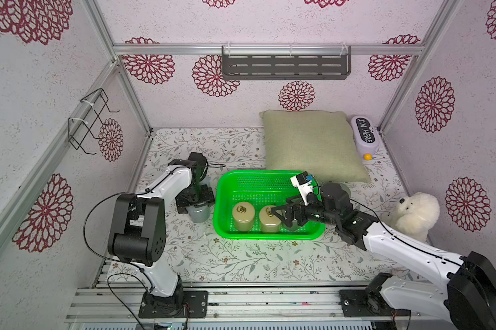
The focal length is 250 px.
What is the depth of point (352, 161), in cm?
98.2
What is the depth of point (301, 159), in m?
0.970
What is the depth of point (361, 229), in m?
0.588
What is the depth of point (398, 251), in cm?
51.8
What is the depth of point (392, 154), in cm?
120.9
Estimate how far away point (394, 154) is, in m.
1.204
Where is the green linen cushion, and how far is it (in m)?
(320, 142), 1.009 m
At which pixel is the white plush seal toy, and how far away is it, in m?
(414, 214), 0.740 m
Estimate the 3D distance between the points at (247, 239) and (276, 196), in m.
0.205
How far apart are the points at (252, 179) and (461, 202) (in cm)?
71.1
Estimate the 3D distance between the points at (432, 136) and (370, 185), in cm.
29.4
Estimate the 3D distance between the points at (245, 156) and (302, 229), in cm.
41.4
